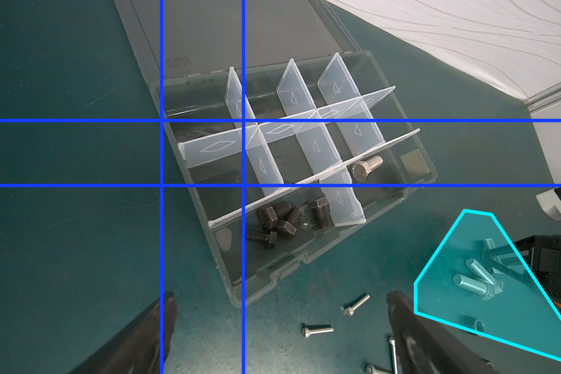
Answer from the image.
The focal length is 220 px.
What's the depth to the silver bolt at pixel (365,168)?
28 cm
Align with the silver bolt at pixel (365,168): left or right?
Right
